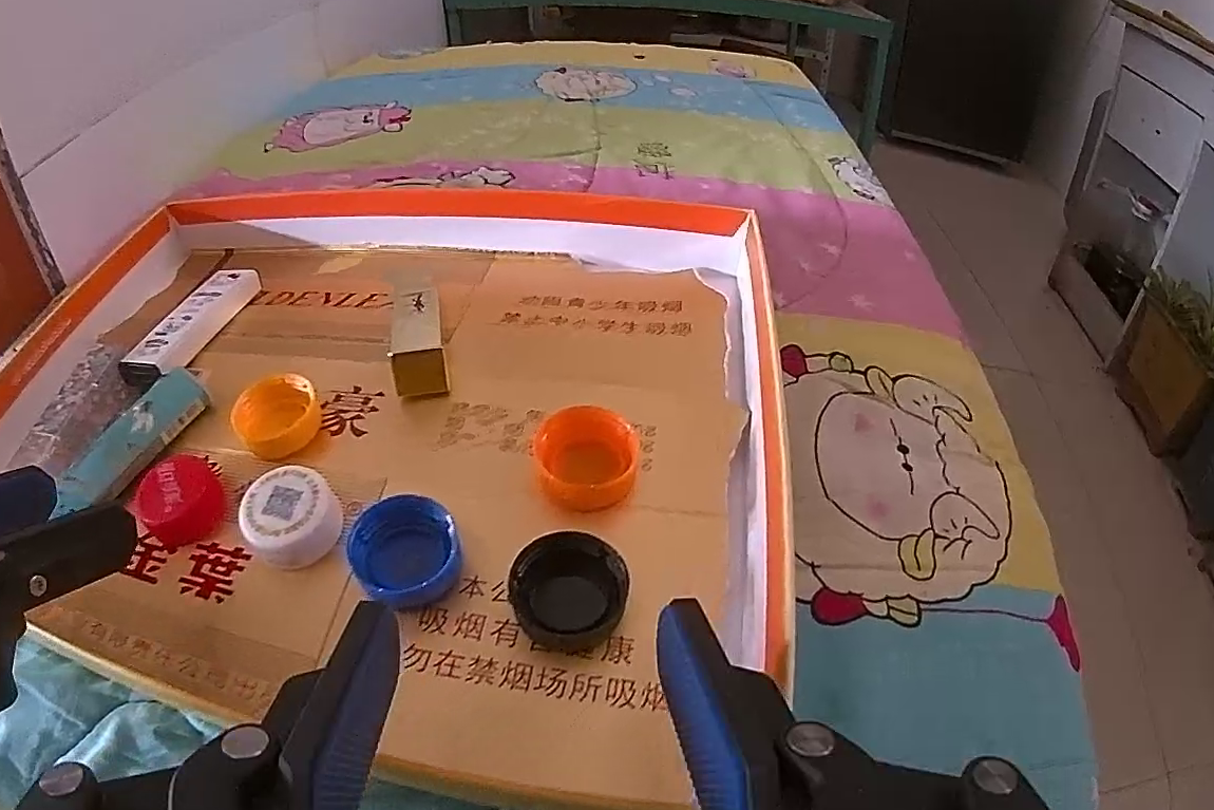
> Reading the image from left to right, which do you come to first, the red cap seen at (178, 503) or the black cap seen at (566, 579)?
the red cap
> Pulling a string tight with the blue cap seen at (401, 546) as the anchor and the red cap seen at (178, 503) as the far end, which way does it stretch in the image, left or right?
left
